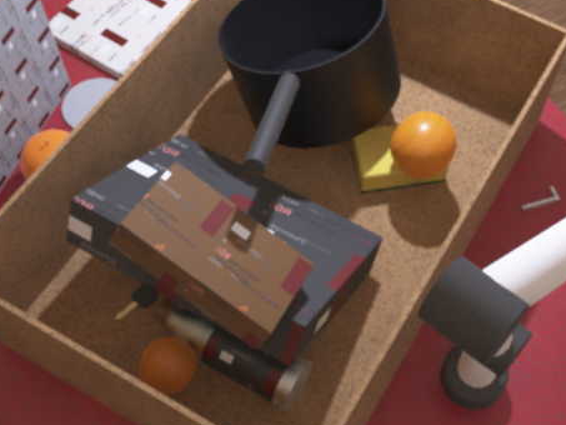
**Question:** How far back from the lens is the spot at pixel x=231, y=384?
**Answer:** The z-distance from the camera to the spot at pixel x=231, y=384 is 96.2 cm.

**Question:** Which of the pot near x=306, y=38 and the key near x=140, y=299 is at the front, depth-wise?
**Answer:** In the depth comparison of the pot near x=306, y=38 and the key near x=140, y=299, the closer one is the key.

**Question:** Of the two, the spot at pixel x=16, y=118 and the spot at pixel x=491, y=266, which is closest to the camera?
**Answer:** Looking at the spot at pixel x=16, y=118 and the spot at pixel x=491, y=266, what sits nearer the lens is the spot at pixel x=491, y=266.

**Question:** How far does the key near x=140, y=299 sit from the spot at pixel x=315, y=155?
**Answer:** The segment joining the spot at pixel x=315, y=155 and the key near x=140, y=299 has a length of 32.2 cm.

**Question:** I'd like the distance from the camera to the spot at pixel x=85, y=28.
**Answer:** The z-distance from the camera to the spot at pixel x=85, y=28 is 121.5 cm.

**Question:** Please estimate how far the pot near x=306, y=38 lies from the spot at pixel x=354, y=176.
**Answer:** In the real scene, the pot near x=306, y=38 and the spot at pixel x=354, y=176 are separated by 19.7 cm, point to point.

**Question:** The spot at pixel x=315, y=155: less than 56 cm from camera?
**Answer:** No

